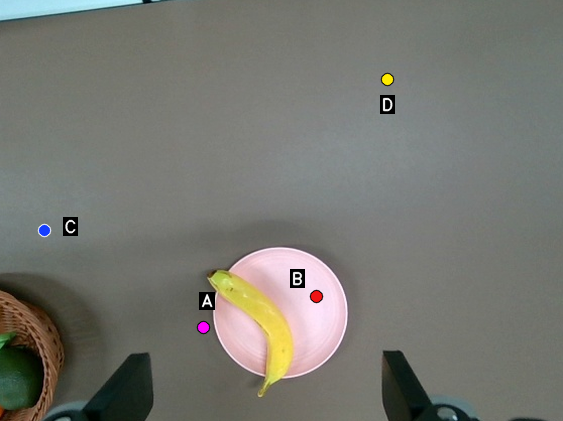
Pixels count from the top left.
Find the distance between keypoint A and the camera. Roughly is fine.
0.60 metres
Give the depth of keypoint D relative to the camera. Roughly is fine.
0.57 metres
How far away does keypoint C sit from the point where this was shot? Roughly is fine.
0.60 metres
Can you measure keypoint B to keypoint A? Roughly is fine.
0.18 metres
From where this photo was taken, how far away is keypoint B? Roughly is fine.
0.59 metres
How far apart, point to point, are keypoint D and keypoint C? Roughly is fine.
0.57 metres
